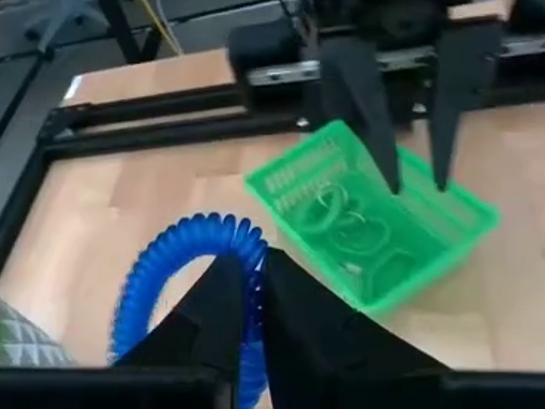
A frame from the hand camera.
Operator: I'm checking: the point at (x=228, y=267) further than 2 inches from the camera? True or false?
Robot: true
Operator: which is deeper the point at (x=154, y=362) or the point at (x=150, y=282)
Robot: the point at (x=150, y=282)
Operator: i need the depth for the point at (x=464, y=157)
Report lengths in inches.
Robot: ~17.2 inches
